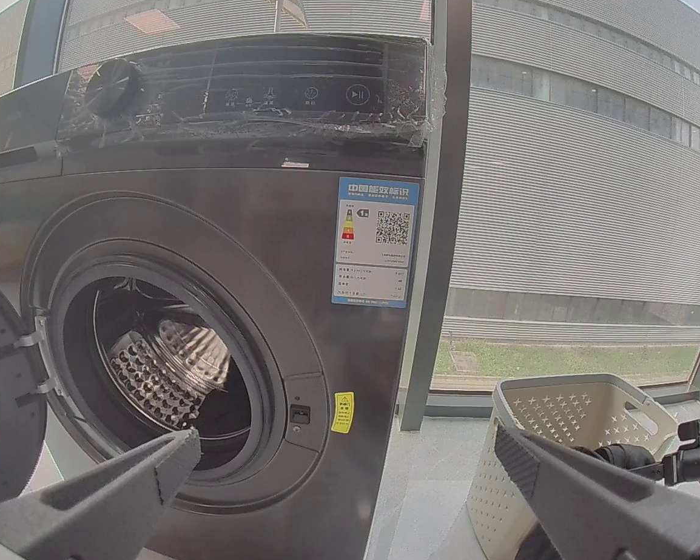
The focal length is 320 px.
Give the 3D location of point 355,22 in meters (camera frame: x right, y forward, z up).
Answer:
(0.023, 0.786, 0.780)

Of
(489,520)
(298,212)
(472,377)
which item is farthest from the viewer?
(472,377)

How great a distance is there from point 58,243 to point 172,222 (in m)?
0.180

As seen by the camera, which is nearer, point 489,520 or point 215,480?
point 215,480

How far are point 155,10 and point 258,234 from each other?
3.948ft

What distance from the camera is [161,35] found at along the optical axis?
796mm

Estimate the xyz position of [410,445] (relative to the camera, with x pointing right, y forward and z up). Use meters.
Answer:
(0.198, 0.942, -0.534)

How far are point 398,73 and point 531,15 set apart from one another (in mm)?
946

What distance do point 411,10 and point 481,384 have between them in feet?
4.119

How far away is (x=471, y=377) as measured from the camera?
1.059 meters

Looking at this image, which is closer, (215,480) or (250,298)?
(250,298)

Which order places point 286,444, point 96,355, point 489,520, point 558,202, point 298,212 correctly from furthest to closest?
point 558,202 > point 489,520 > point 96,355 > point 286,444 > point 298,212

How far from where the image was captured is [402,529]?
64.7 centimetres

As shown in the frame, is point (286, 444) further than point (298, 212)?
Yes

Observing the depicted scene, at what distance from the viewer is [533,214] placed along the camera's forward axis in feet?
2.935

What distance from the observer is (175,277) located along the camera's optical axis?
0.955ft

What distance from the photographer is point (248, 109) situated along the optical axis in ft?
0.754

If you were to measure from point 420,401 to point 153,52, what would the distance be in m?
0.991

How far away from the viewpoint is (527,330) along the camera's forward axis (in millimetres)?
1025

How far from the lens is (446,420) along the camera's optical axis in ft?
3.352

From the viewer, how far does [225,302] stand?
29.9 cm

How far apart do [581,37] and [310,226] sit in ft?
3.750

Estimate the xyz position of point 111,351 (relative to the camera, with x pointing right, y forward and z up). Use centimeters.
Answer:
(-39.5, 43.7, -12.1)
